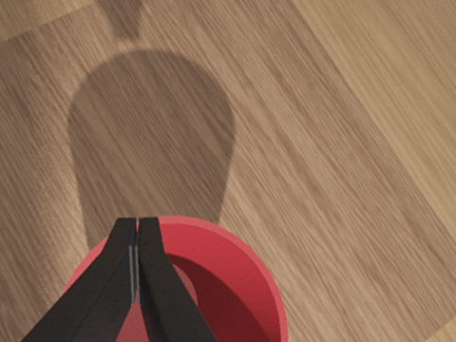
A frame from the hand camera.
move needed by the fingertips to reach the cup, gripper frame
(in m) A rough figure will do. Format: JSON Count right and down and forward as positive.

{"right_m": 0.03, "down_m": 0.06, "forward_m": 0.07}

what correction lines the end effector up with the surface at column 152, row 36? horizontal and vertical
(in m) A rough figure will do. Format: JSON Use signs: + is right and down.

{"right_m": 0.00, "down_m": -0.07}

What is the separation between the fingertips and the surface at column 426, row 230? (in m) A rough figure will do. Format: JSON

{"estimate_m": 0.24}

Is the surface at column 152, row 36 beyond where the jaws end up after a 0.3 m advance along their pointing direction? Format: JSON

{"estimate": false}

